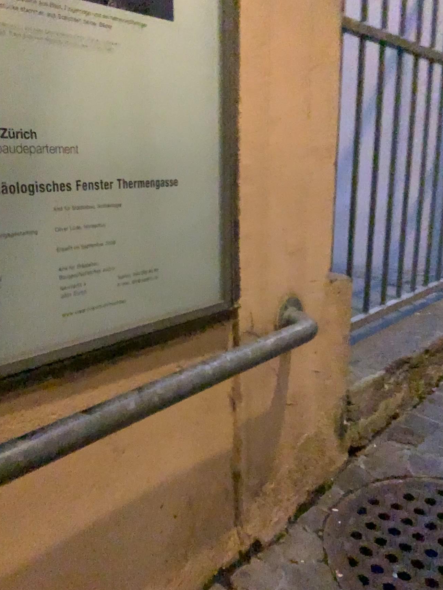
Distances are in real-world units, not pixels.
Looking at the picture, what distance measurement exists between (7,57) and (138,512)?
0.68m

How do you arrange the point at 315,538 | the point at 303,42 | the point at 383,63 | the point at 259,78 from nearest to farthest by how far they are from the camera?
the point at 259,78
the point at 303,42
the point at 315,538
the point at 383,63

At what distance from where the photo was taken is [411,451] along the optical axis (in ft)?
4.89

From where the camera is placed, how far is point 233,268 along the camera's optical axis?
96cm

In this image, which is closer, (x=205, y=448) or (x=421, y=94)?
(x=205, y=448)

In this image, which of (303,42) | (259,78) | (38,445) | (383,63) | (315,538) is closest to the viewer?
(38,445)

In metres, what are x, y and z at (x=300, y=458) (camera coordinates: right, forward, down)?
(0.18, 1.25, 0.37)

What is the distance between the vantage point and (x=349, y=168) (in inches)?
105

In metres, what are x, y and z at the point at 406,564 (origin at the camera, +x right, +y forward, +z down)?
(0.38, 1.12, 0.55)

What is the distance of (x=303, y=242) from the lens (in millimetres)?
1125

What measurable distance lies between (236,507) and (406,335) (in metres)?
0.98

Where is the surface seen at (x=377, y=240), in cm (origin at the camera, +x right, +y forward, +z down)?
(73, 259, -26)

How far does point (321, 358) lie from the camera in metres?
1.27

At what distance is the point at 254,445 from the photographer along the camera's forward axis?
3.62 feet

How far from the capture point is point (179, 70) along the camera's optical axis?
790mm

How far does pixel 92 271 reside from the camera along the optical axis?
74cm

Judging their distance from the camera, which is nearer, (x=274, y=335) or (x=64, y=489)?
(x=64, y=489)

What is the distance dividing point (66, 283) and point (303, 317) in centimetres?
54

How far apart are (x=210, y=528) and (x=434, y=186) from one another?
1724 millimetres

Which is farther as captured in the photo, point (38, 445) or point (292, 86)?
point (292, 86)

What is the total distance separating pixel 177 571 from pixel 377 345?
996 mm

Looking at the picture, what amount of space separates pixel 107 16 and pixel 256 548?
1.00m

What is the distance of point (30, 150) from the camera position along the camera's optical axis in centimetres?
64
